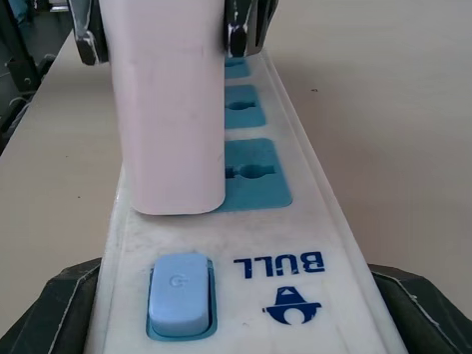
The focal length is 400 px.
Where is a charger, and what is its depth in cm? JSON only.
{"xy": [169, 105], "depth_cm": 7.4}
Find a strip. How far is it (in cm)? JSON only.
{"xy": [281, 295], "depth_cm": 7.4}
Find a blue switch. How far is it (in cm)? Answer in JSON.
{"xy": [179, 295], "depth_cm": 7.1}
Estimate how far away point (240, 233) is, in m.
0.085
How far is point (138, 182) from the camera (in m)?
0.085
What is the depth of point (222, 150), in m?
0.084
